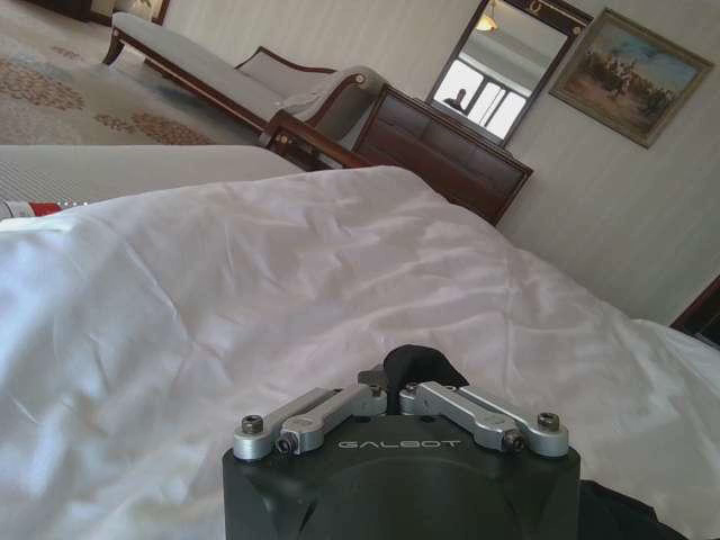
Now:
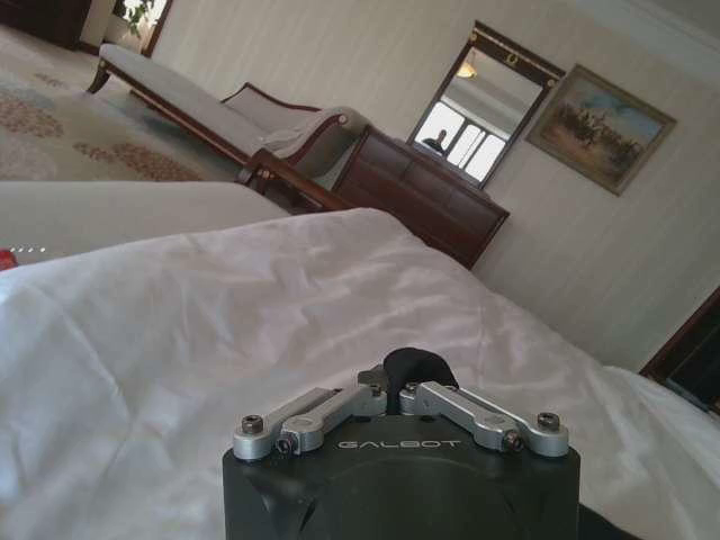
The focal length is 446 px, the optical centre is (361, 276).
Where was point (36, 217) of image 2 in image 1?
[73, 178]
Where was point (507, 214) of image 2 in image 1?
[531, 171]
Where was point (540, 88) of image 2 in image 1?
[565, 36]
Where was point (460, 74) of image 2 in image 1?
[479, 28]
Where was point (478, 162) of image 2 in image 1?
[499, 120]
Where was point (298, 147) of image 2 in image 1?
[316, 110]
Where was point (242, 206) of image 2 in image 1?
[265, 168]
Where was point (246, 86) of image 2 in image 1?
[260, 50]
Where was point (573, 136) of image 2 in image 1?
[600, 87]
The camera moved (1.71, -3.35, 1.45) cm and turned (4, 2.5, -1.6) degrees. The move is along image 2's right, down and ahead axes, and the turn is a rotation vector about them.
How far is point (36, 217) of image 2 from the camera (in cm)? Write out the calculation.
In image 1: (73, 178)
Lens distortion: small
With the camera's turn undone = (73, 178) rotated by (-4, -2.5, 1.6) degrees = (51, 199)
Disparity in y = 199 − 217 = -18 px
Pixels from centre = 199 − 276 = -77 px
Depth = (focal length × move down − pixels from centre × move ahead) ÷ disparity = (446 × (-3.35) − (-77) × 1.45) ÷ (-18) = (-1494.1 − (-111.65)) ÷ (-18) = -1382.45 ÷ (-18) = 76.8 cm
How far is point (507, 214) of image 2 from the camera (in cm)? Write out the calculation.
In image 1: (531, 171)
Lens distortion: small
With the camera's turn undone = (531, 171) rotated by (-4, -2.5, 1.6) degrees = (509, 209)
Disparity in y = 209 − 214 = -5 px, too small to triangulate
Depth by eye ≈ 293.9 cm
